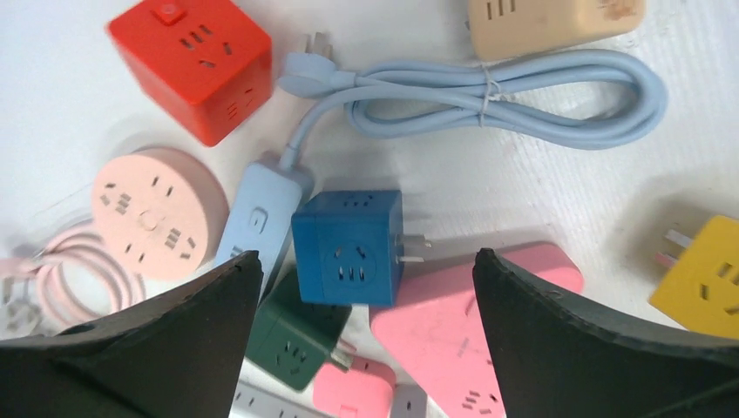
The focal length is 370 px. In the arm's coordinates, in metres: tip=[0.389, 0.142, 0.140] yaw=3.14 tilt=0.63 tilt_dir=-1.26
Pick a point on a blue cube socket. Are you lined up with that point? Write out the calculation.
Blue cube socket: at (347, 224)
Spot straight below the gripper: (406, 181)
Offset right in the picture ≈ -0.028 m
Offset up in the picture ≈ -0.015 m
Picture right, in the arm's axes = (cos(yaw), sin(yaw)) = (cos(3.14), sin(3.14)) = (-1.000, 0.002)
Picture up, in the arm's axes = (-sin(yaw), cos(yaw)) = (-0.002, -1.000)
Move = offset right × picture right + offset up × picture up = -0.028 × (-1.000, 0.002) + (-0.015) × (-0.002, -1.000) = (0.028, 0.015) m
New position = tip + move = (0.389, 0.142) + (0.028, 0.015) = (0.417, 0.157) m
Length of the move = √(0.028² + 0.015²) = 0.032 m
Lined up (within 0.02 m)? 0.032 ≥ 0.02, so no
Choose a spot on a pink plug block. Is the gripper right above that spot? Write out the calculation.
Pink plug block: at (352, 394)
Spot straight below the gripper: (406, 181)
Offset right in the picture ≈ -0.040 m
Offset up in the picture ≈ -0.183 m
Picture right, in the arm's axes = (cos(yaw), sin(yaw)) = (cos(3.14), sin(3.14)) = (-1.000, 0.002)
Picture up, in the arm's axes = (-sin(yaw), cos(yaw)) = (-0.002, -1.000)
Move = offset right × picture right + offset up × picture up = -0.040 × (-1.000, 0.002) + (-0.183) × (-0.002, -1.000) = (0.040, 0.183) m
New position = tip + move = (0.389, 0.142) + (0.040, 0.183) = (0.429, 0.325) m
Length of the move = √(0.040² + 0.183²) = 0.187 m
Lined up (within 0.02 m)? 0.187 ≥ 0.02, so no
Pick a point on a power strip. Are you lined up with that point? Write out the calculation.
Power strip: at (254, 402)
Spot straight below the gripper: (406, 181)
Offset right in the picture ≈ -0.130 m
Offset up in the picture ≈ -0.205 m
Picture right, in the arm's axes = (cos(yaw), sin(yaw)) = (cos(3.14), sin(3.14)) = (-1.000, 0.002)
Picture up, in the arm's axes = (-sin(yaw), cos(yaw)) = (-0.002, -1.000)
Move = offset right × picture right + offset up × picture up = -0.130 × (-1.000, 0.002) + (-0.205) × (-0.002, -1.000) = (0.130, 0.205) m
New position = tip + move = (0.389, 0.142) + (0.130, 0.205) = (0.519, 0.347) m
Length of the move = √(0.130² + 0.205²) = 0.243 m
Lined up (within 0.02 m)? 0.243 ≥ 0.02, so no
